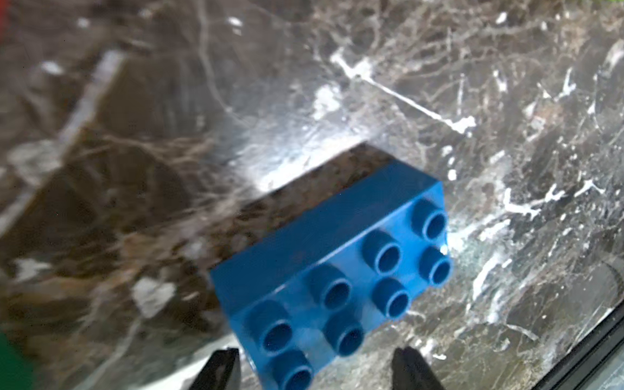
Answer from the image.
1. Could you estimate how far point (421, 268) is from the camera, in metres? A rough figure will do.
about 0.11 metres
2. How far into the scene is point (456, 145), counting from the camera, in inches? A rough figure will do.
about 5 inches
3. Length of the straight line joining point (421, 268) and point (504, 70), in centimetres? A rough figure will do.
about 7 centimetres
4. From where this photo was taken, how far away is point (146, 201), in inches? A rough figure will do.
about 3 inches
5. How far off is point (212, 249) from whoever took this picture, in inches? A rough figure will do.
about 4 inches
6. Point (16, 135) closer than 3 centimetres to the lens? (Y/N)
N
